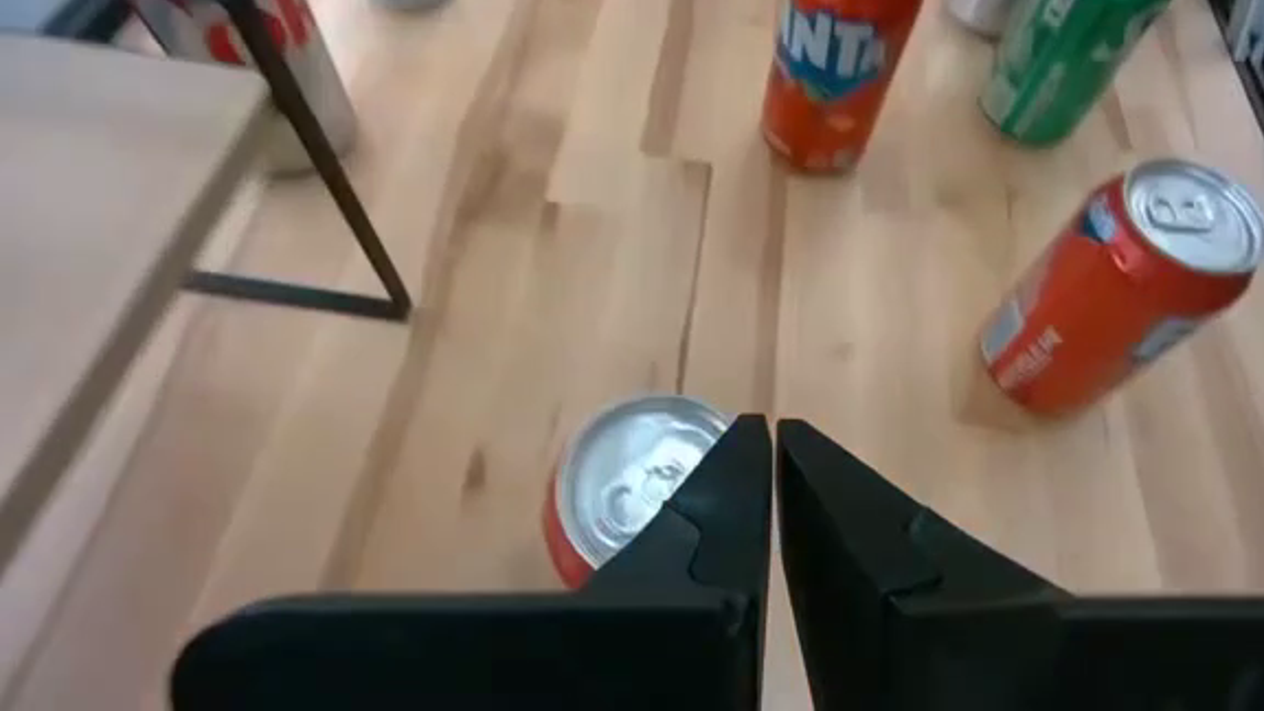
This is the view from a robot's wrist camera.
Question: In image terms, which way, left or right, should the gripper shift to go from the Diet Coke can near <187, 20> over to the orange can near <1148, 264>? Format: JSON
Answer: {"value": "right"}

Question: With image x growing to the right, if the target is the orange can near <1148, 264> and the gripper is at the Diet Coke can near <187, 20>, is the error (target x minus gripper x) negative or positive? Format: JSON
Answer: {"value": "positive"}

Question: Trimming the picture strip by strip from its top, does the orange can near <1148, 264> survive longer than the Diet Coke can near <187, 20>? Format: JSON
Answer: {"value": "yes"}

